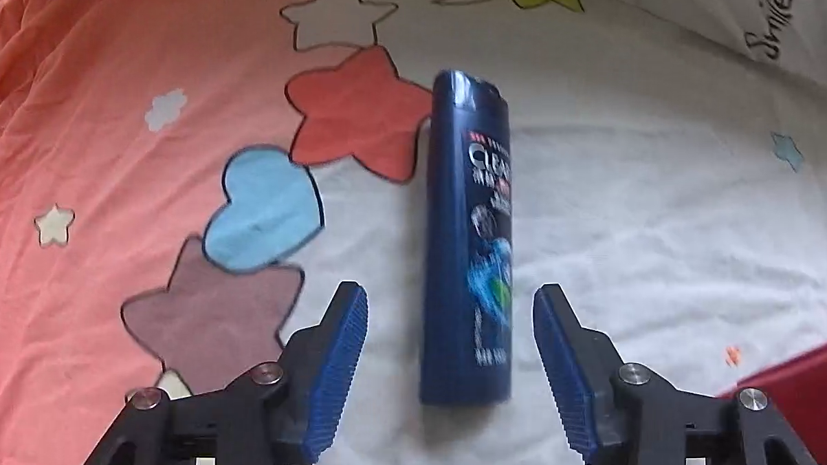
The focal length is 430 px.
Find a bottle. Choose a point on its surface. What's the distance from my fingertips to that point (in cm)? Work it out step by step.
Where the fingertips would meet: pixel (448, 297), depth ≈ 13.1 cm
Bottle: pixel (466, 294), depth ≈ 14.7 cm
Ahead = object depth − fingertip depth = 14.7 − 13.1 = 1.6 cm
Right of the fingertips ≈ 0.6 cm
Down from the fingertips ≈ 0.3 cm
Straight-line distance = √(ahead² + right² + down²) = √(1.6² + 0.6² + 0.3²) = 1.7 cm
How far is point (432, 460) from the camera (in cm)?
14.8
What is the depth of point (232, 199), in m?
0.183
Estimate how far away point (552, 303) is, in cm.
10.6
